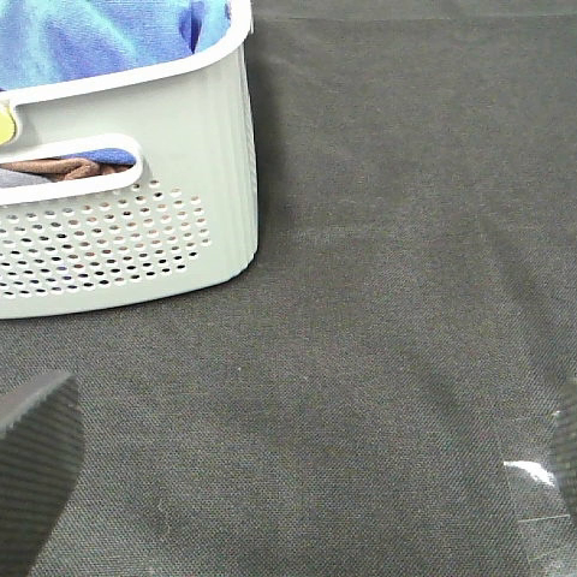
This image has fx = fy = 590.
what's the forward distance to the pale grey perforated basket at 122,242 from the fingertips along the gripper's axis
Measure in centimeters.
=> It's 25.6 centimeters.
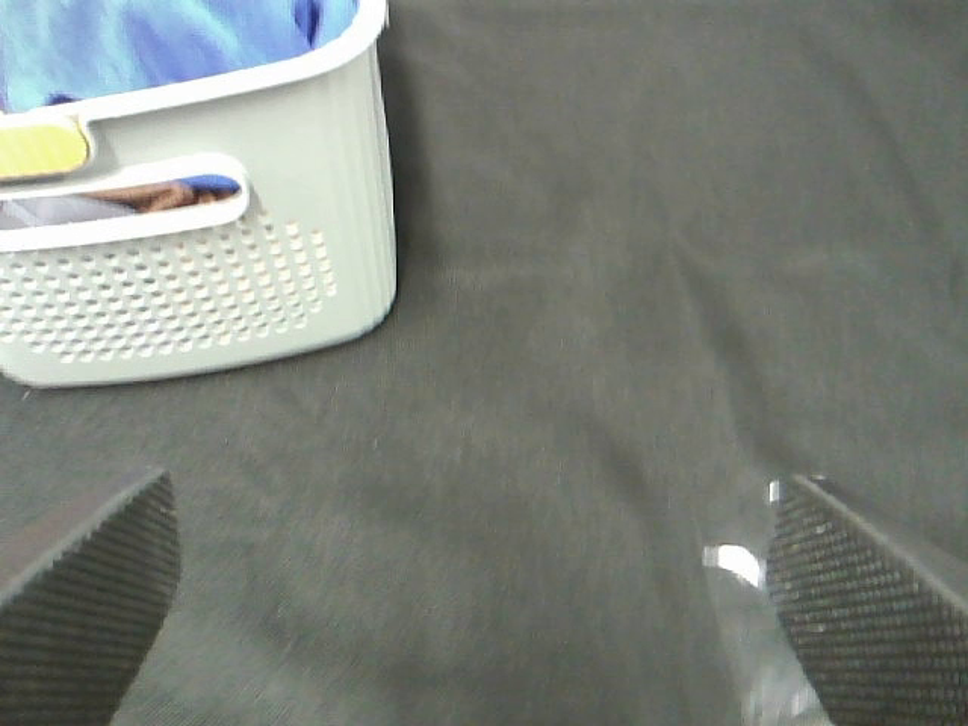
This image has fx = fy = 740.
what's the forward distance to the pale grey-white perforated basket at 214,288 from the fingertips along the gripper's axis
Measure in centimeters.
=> It's 25.5 centimeters.
